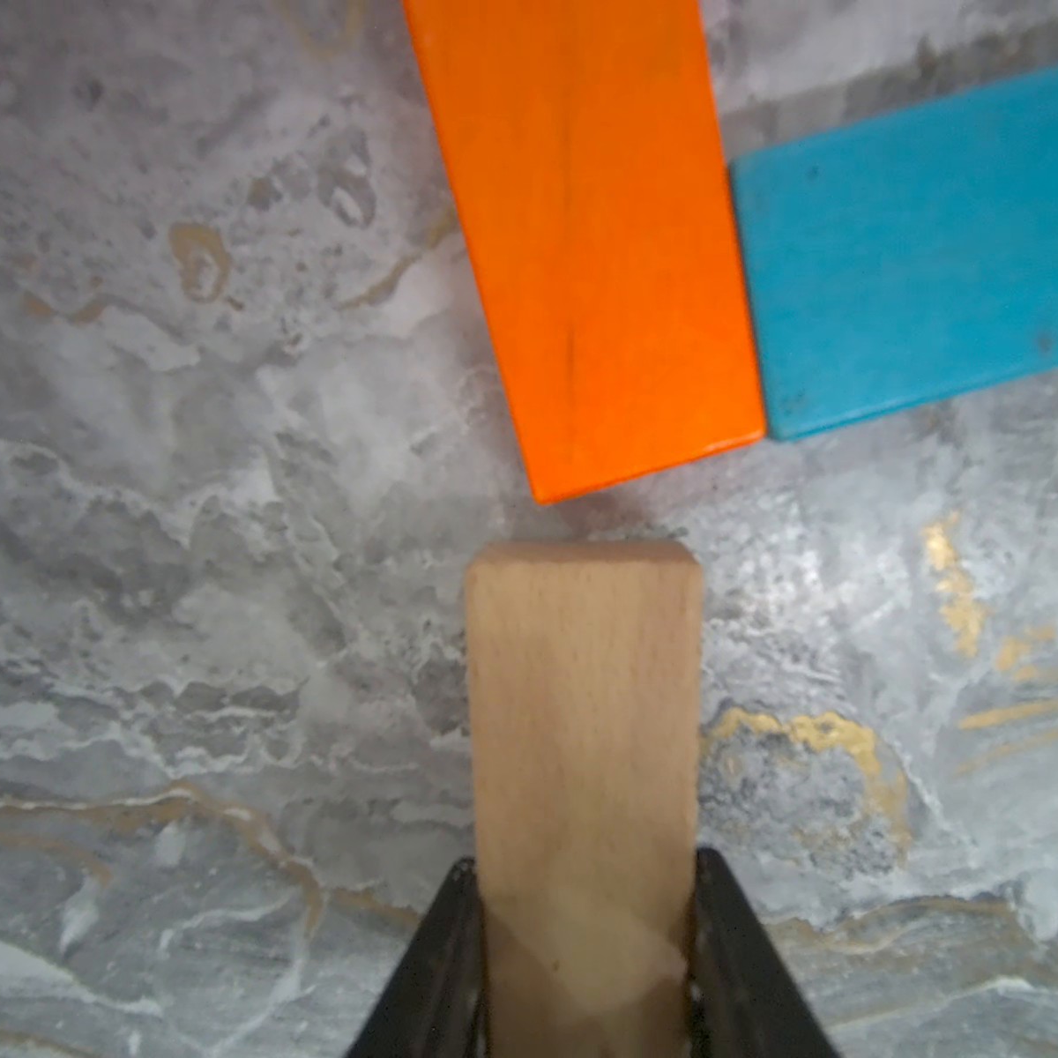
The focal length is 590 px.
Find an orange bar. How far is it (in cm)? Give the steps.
Location: (568, 90)
Edge pixels: (470, 253), (728, 185)
Span in pixels = sqrt((728 - 470)**2 + (253 - 185)**2) = 267 px
Real span ~ 2.7 cm
Distance from the camera = focal length * real span / span in pixels = 590 * 2.7 / 267 = 6.0 cm
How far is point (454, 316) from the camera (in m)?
0.076
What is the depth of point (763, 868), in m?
0.102
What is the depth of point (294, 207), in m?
0.072
